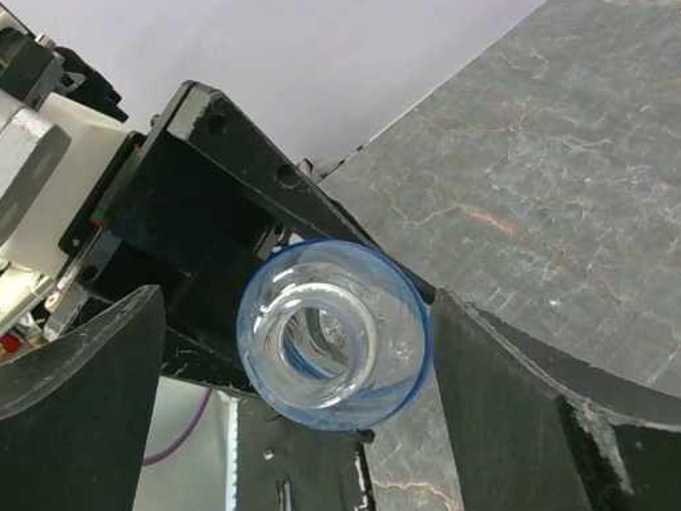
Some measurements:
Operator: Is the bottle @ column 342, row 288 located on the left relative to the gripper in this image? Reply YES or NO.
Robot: NO
